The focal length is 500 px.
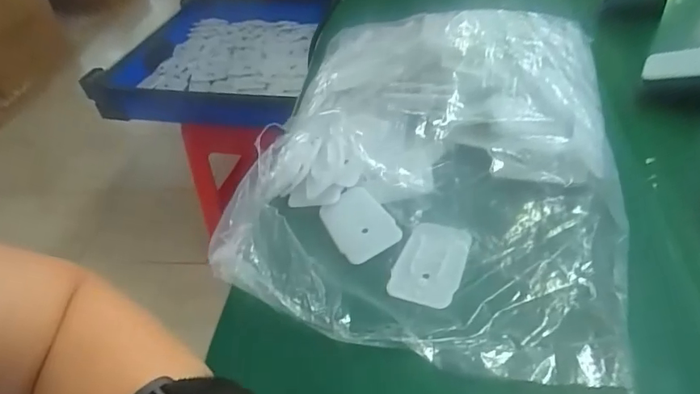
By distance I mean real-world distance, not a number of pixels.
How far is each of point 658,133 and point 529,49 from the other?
13.0 cm

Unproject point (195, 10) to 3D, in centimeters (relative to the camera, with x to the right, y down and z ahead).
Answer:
(-35.1, -42.3, 114.4)

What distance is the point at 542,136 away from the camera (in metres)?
0.377

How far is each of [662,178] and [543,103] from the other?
0.104m

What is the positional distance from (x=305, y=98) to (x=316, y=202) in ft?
0.405

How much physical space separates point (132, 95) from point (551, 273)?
83.7 centimetres

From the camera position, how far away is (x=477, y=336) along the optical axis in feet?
0.988

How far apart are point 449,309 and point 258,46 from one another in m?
0.960

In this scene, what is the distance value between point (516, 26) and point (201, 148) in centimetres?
72.6

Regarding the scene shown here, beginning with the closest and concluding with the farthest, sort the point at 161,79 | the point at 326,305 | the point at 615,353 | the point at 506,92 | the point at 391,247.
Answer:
the point at 615,353 < the point at 326,305 < the point at 391,247 < the point at 506,92 < the point at 161,79

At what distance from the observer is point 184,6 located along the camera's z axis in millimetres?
1142

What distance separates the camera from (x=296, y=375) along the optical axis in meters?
0.479

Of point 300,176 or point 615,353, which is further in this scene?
point 300,176

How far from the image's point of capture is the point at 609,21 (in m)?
0.550

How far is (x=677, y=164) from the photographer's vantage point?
0.395 m

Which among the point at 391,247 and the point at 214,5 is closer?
the point at 391,247

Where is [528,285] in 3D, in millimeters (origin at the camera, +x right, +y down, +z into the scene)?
(112, 56, 318)

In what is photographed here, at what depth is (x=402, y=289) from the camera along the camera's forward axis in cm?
33.4

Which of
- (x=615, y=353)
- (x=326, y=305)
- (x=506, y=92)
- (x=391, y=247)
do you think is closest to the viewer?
(x=615, y=353)

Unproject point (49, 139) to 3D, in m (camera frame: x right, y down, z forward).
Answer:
(-1.167, -0.225, 1.959)

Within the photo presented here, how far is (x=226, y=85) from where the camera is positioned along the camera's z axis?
1.004 m

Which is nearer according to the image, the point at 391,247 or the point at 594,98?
the point at 391,247

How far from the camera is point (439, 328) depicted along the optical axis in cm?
30.6
